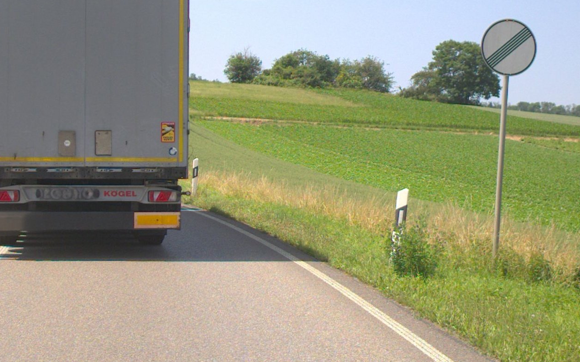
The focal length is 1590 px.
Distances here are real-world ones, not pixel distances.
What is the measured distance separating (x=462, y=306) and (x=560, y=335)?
2.06m

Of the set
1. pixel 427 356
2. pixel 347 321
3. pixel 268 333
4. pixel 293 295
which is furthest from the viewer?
pixel 293 295

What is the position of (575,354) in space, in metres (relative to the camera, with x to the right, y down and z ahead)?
(1.92, 1.17, 10.78)

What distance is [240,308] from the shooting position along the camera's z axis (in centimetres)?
1432

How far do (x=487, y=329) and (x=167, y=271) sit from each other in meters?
6.71

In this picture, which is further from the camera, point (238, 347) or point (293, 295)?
point (293, 295)

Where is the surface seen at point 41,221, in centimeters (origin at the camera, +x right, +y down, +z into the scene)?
(-294, 49, 1876)

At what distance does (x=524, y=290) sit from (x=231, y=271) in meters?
4.37

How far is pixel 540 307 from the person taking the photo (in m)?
13.6

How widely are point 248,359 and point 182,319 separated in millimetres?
2068

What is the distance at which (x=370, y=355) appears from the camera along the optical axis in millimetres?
11304

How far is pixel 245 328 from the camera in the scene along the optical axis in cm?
1285

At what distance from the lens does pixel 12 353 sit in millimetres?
11072

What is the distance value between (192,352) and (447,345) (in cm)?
194

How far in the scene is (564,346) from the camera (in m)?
11.2

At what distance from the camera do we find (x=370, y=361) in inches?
434

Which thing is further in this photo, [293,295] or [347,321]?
[293,295]

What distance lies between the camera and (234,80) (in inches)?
740

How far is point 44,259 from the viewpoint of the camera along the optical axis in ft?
62.7

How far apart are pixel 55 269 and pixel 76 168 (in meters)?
1.34

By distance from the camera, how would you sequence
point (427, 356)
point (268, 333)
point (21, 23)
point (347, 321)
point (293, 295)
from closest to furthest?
point (427, 356)
point (268, 333)
point (347, 321)
point (293, 295)
point (21, 23)

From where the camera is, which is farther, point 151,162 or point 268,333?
point 151,162

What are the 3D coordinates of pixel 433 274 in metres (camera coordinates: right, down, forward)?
(1.42, 0.92, 15.78)
